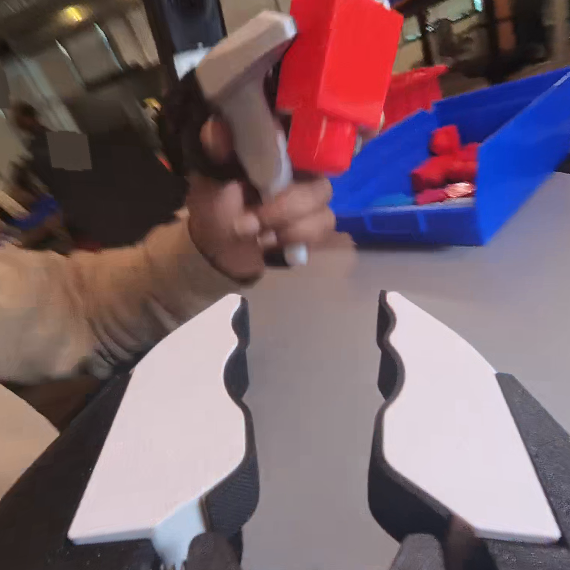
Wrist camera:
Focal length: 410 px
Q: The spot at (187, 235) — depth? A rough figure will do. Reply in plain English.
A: The depth is 33 cm.
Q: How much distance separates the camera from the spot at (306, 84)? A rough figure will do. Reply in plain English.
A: Around 16 cm.
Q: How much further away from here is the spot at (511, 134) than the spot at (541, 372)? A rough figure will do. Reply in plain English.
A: The gap is 15 cm.
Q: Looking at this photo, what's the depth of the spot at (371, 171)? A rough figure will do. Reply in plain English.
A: That's 58 cm.
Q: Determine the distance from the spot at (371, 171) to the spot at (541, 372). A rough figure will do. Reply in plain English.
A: They're about 39 cm apart.
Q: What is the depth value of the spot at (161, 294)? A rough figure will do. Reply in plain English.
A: 37 cm or so.
